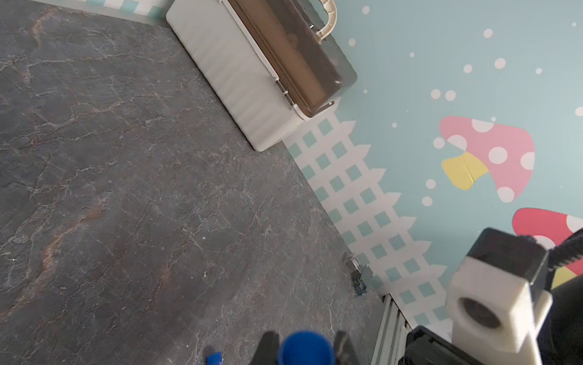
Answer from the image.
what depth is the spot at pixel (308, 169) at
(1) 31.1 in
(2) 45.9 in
1
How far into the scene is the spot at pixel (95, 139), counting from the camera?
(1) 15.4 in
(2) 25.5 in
1
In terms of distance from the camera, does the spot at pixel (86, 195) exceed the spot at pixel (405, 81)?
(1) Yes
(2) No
2
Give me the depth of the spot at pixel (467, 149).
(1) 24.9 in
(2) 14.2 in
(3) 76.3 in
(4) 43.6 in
1
